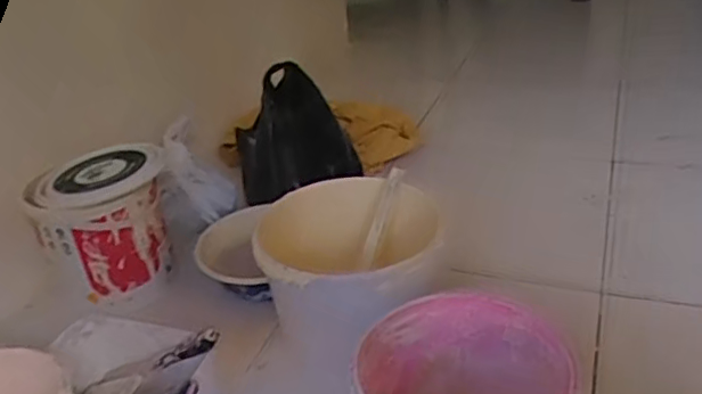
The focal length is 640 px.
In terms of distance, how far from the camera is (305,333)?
69.1cm

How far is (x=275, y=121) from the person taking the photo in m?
1.031

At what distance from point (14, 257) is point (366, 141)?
1.031 metres

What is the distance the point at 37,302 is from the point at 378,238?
132.9 cm

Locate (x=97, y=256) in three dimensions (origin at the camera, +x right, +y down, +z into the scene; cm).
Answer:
(-34.4, 8.1, 86.8)

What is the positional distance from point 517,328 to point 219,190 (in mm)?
633

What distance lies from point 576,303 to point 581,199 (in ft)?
0.829

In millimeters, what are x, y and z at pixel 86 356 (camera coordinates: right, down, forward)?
(-332, 201, 802)

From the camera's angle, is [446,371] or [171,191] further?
[171,191]

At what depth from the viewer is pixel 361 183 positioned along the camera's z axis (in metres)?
0.785

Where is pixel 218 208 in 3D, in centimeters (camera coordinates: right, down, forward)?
(-22.3, 2.0, 107.3)

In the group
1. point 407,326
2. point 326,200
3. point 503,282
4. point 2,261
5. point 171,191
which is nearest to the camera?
point 407,326

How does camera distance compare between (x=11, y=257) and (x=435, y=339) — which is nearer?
(x=435, y=339)

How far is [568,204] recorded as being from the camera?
3.604 ft

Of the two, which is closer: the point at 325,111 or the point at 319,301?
the point at 319,301

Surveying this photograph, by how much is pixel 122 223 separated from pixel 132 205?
2.9 cm

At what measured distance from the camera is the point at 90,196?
83.1cm

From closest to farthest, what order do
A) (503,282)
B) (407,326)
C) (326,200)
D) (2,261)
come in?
(407,326)
(326,200)
(503,282)
(2,261)

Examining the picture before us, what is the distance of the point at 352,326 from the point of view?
64.9 centimetres

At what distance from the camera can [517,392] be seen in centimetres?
63.7

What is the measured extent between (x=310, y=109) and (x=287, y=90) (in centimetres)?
5.2

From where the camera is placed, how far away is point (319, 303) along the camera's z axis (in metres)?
0.641

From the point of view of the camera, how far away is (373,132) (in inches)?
48.44
